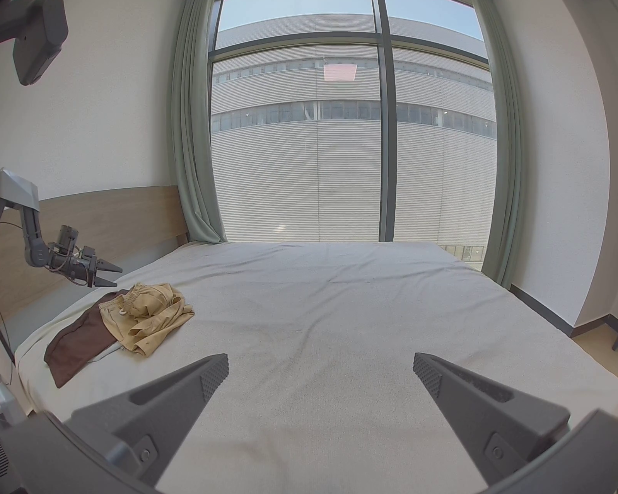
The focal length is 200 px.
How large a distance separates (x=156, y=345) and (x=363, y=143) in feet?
5.46

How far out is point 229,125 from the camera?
1.41 metres

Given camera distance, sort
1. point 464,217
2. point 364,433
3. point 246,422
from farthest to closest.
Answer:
point 464,217
point 246,422
point 364,433

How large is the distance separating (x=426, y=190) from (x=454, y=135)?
0.52m

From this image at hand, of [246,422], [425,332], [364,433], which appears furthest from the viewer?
[425,332]

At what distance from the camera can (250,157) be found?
1480 mm

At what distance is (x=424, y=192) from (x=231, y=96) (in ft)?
5.61

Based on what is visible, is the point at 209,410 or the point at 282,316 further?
the point at 282,316

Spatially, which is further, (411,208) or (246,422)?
(411,208)

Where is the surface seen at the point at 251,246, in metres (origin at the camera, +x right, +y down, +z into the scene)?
(-0.409, -0.006, 1.406)

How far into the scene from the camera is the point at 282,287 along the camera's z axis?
779 mm

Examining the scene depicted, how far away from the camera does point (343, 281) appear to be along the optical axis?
0.81 m

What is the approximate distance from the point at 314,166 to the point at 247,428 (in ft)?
5.05

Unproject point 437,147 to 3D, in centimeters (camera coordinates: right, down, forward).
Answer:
(96.8, -76.9, 126.2)

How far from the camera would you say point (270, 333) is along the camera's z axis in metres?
0.51

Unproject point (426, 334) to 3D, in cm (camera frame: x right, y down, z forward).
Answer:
(31.3, 23.4, 45.5)

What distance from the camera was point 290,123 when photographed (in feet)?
4.60

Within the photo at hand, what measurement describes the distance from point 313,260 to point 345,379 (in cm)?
74.8

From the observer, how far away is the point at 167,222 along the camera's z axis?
1.33m

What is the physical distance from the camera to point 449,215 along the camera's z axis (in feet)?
4.50

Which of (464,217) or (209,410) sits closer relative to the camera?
(209,410)

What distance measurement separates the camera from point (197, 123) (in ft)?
4.11

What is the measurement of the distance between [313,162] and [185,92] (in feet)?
3.83
